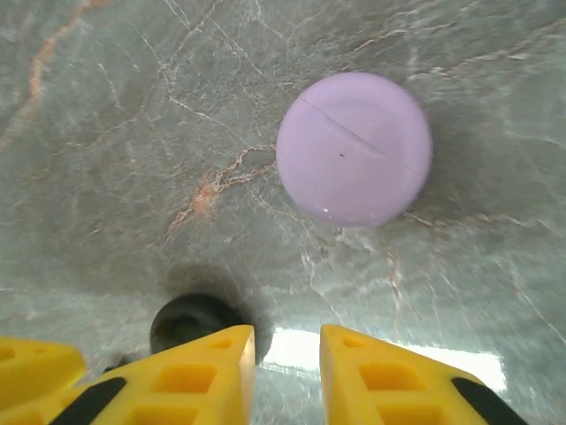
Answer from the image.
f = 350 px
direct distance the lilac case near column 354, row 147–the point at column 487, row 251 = 5.8 cm
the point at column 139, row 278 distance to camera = 17.5 cm
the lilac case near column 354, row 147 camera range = 10.3 cm
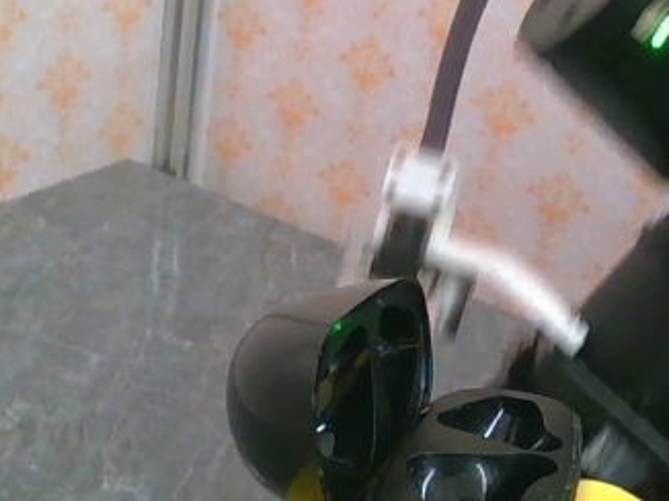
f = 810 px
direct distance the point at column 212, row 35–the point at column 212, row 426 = 45.4 cm
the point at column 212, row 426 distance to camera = 52.8 cm
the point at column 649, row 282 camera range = 22.6 cm
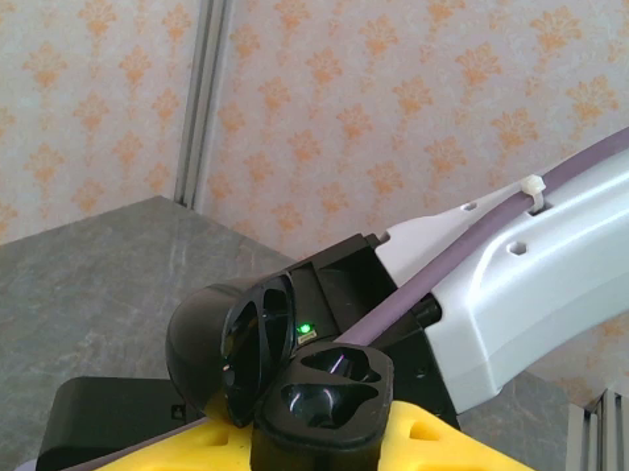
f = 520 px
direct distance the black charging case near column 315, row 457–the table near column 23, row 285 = 62.2 cm
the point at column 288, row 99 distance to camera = 80.9 cm
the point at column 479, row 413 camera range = 59.1 cm
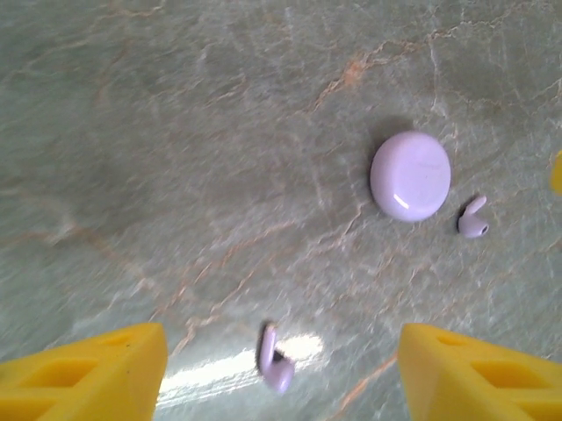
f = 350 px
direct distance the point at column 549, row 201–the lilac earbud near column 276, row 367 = 25.2 cm
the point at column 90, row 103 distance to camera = 13.4 cm
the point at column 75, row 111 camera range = 13.2 cm
